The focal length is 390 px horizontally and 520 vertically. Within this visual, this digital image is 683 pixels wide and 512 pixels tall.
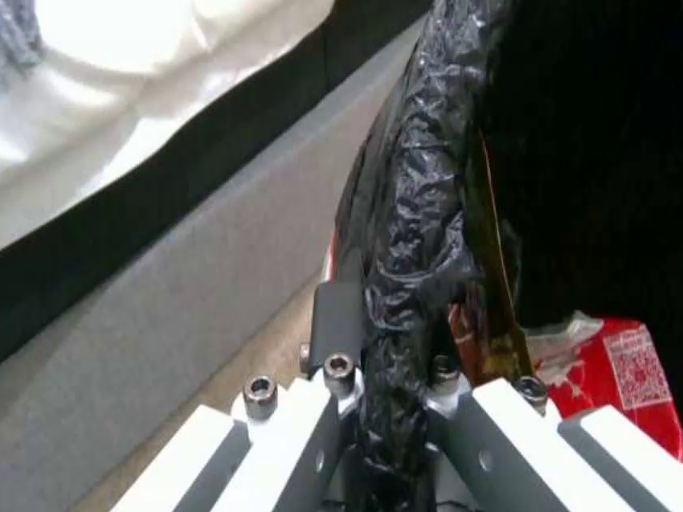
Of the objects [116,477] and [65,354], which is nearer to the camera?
[65,354]

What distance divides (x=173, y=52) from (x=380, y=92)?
0.432 metres

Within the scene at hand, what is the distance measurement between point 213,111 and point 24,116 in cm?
19.3

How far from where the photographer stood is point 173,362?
446 millimetres

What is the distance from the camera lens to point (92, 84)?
24.1 cm

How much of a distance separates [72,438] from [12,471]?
0.048 meters

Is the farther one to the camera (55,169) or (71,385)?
(71,385)

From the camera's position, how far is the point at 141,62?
27.0 cm

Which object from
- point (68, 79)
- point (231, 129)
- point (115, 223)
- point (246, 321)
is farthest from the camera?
point (246, 321)

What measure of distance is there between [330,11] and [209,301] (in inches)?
12.84

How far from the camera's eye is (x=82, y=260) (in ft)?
1.058

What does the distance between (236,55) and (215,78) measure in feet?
0.089

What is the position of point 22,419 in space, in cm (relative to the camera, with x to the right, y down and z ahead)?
(-28.5, 10.9, 33.8)

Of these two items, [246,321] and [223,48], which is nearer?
[223,48]

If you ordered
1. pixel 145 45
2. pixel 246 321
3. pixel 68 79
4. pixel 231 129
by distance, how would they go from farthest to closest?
pixel 246 321 > pixel 231 129 > pixel 145 45 > pixel 68 79

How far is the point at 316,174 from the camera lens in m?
0.559

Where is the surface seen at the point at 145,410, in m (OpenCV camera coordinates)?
(-0.223, 0.132, 0.437)

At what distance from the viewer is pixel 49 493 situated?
0.380 m

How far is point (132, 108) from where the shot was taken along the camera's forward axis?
284 millimetres

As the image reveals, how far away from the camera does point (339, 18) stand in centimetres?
55.2

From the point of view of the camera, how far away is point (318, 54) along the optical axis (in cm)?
53.1

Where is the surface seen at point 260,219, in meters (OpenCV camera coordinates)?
(-0.101, -0.035, 0.490)

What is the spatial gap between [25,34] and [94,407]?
28.7 centimetres
